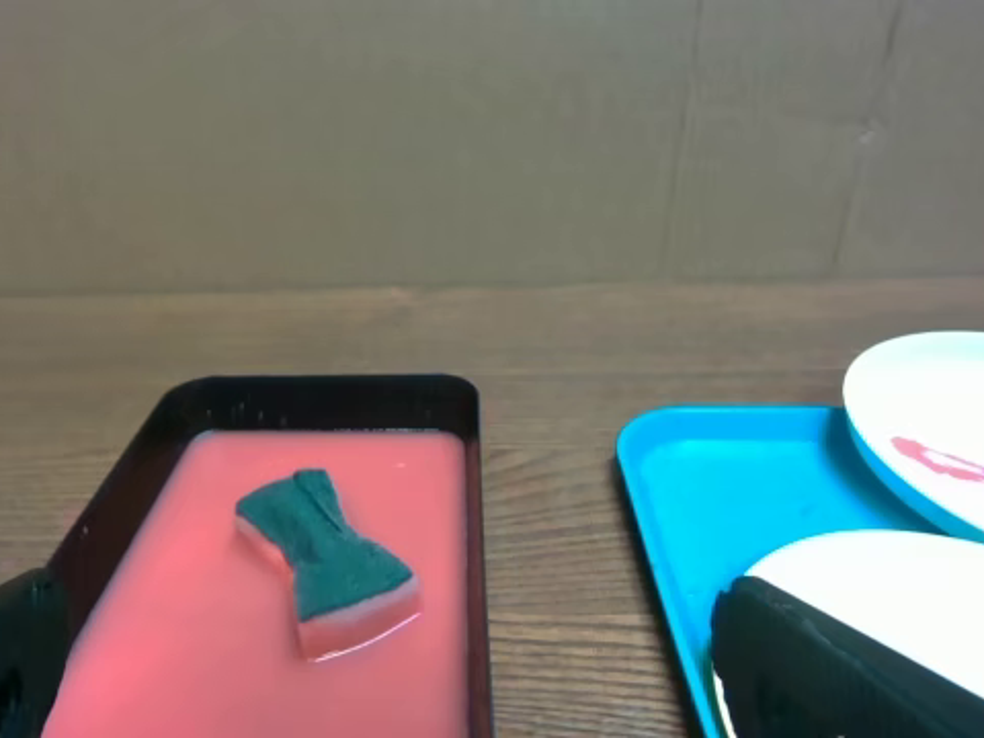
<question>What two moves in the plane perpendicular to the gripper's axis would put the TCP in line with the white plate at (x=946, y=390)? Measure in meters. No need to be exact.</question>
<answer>0.33 to the right and 0.11 down</answer>
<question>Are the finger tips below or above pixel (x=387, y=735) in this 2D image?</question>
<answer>Above</answer>
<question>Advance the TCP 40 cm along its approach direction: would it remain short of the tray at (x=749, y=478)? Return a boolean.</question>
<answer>False</answer>
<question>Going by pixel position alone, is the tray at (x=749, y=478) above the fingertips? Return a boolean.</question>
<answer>True</answer>
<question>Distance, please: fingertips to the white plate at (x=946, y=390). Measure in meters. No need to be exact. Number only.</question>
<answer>0.44</answer>
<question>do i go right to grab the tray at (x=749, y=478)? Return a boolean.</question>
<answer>True</answer>
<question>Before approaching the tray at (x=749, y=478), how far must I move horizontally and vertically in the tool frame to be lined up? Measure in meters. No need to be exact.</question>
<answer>0.19 to the right and 0.14 down</answer>
